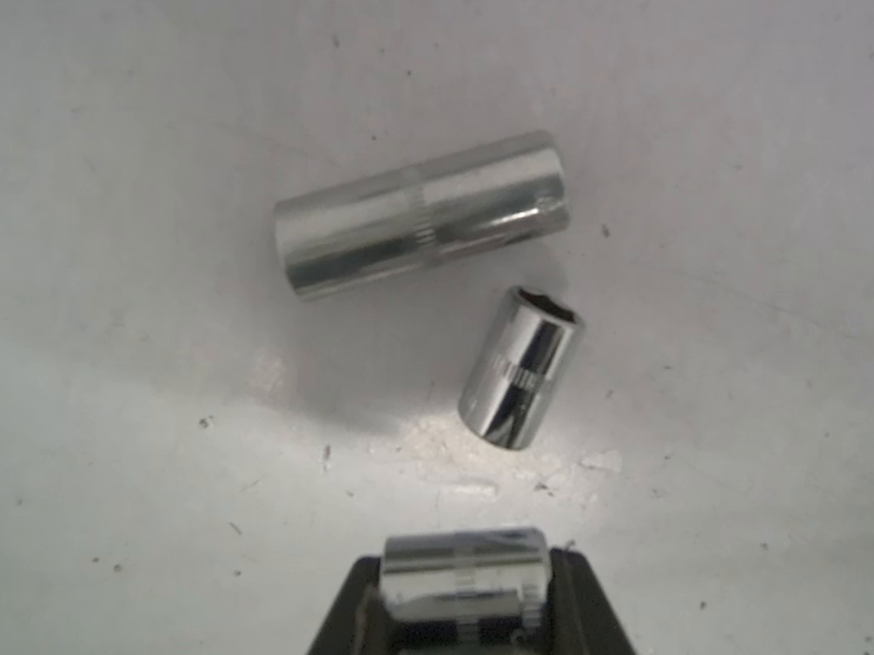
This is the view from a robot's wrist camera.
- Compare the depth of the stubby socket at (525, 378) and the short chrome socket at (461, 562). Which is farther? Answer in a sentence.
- That's the stubby socket.
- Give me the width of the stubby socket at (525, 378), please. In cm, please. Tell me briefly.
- Roughly 1.4 cm.
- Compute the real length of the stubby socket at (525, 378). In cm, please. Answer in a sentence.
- It's about 2.7 cm long.
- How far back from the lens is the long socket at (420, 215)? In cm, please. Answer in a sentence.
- The long socket at (420, 215) sits about 9.7 cm away.
